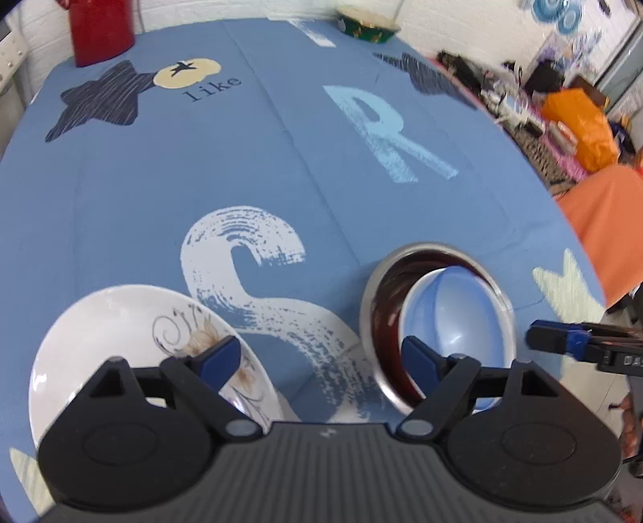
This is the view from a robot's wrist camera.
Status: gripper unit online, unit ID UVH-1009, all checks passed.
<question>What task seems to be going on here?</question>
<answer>Grippers seem to be handling or sorting dishes on a table.</answer>
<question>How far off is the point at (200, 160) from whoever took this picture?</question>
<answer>Around 26.9 centimeters</answer>
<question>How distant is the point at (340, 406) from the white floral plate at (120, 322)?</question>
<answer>Around 16.4 centimeters</answer>
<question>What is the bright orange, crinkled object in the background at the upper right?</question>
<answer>A plastic bag</answer>
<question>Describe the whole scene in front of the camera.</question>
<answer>A table covered with a blue cloth printed with large white letters and stars holds a white plate with a floral pattern and some nested bowls. A red container and a small green bowl sit toward the far side. Black gripper parts reach in from the bottom and right, and a cluttered surface with an orange bag is in the background.</answer>
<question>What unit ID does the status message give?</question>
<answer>The unit ID is UVH-1009.</answer>
